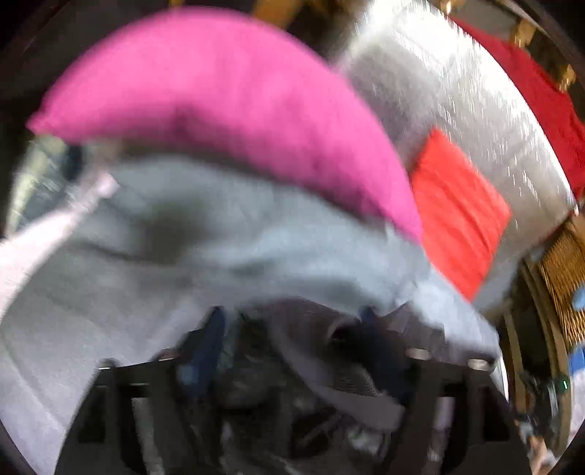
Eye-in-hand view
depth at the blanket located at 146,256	19 cm
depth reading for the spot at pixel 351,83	46 cm
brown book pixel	not in the image
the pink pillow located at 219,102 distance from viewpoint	11 cm
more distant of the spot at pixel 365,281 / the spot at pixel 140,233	the spot at pixel 365,281
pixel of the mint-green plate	not in frame
